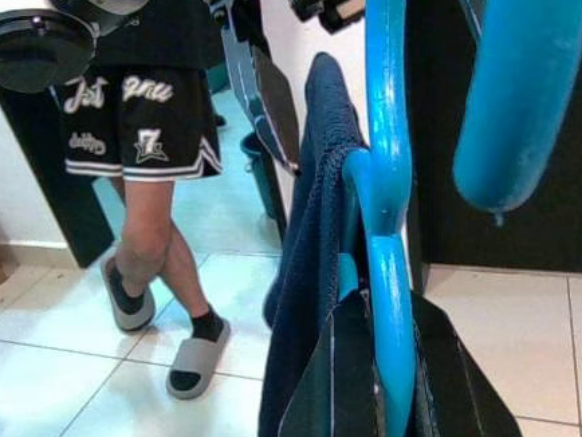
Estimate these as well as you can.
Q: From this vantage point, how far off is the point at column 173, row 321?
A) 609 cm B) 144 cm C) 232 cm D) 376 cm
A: B)
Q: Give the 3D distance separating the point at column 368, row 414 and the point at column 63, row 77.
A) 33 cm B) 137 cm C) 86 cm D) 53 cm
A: A)
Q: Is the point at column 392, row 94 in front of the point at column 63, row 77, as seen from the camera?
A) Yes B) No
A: A)
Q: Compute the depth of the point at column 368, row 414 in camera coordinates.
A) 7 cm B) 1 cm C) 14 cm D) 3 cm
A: A)
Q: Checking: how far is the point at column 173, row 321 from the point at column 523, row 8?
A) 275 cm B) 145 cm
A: B)
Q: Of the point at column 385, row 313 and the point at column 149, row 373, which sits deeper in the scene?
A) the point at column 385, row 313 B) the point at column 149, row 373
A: B)
